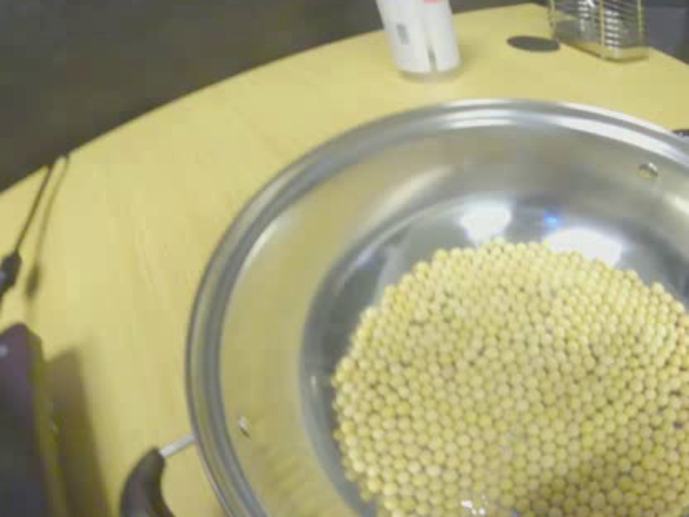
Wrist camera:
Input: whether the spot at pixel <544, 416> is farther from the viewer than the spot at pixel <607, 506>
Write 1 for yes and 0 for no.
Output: 1
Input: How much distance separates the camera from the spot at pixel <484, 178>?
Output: Around 28.0 cm.
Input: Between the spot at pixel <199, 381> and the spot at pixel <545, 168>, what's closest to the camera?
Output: The spot at pixel <199, 381> is nearer the lens.
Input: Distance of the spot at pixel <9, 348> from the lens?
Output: Approximately 24.9 cm.
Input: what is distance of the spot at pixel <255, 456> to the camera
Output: That's 18.2 cm.
